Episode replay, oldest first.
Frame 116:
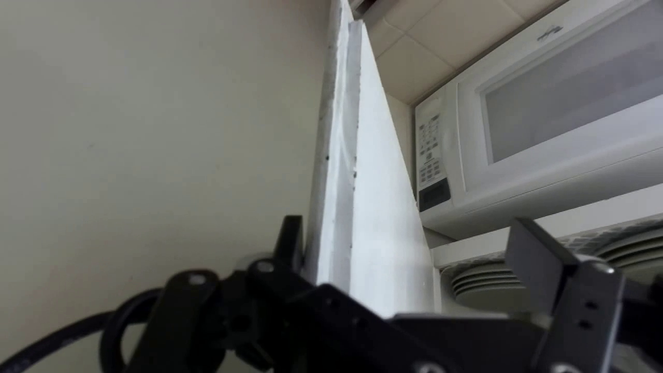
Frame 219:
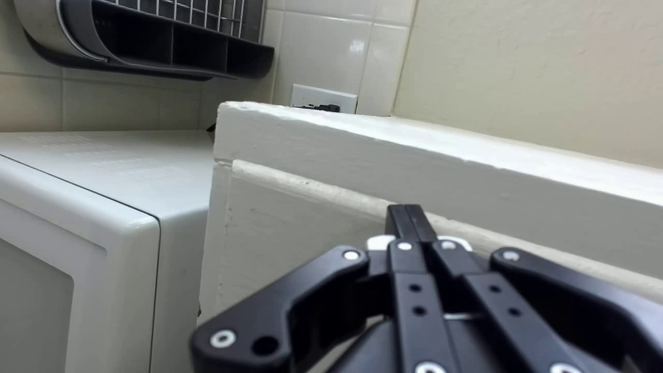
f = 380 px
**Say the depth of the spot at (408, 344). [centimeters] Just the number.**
7.5

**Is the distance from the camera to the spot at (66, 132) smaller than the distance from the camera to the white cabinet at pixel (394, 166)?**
no

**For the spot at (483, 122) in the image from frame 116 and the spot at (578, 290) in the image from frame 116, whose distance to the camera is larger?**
spot at (483, 122) in the image from frame 116

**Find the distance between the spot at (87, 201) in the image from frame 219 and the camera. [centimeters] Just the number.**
28.8

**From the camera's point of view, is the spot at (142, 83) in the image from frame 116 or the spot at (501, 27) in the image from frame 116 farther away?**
spot at (501, 27) in the image from frame 116

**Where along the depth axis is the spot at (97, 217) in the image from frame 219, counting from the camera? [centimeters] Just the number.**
27.6

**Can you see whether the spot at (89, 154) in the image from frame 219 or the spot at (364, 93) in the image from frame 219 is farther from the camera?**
spot at (364, 93) in the image from frame 219

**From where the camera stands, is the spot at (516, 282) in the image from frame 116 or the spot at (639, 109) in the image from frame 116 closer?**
spot at (639, 109) in the image from frame 116

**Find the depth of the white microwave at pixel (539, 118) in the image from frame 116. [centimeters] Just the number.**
61.1

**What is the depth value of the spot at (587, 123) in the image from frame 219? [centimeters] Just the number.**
48.3

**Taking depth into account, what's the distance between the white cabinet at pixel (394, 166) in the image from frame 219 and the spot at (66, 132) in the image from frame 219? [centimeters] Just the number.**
48.0

